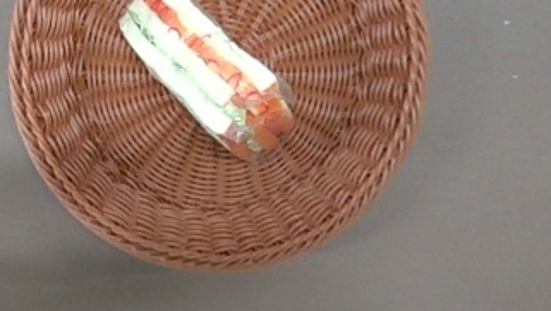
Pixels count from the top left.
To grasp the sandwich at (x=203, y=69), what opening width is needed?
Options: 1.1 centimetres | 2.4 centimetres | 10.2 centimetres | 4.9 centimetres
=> 4.9 centimetres
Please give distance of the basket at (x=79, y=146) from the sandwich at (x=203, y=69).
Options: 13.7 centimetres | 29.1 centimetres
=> 13.7 centimetres
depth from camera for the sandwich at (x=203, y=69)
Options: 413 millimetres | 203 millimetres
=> 413 millimetres
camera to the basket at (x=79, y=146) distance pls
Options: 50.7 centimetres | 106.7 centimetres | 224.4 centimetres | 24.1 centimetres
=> 50.7 centimetres
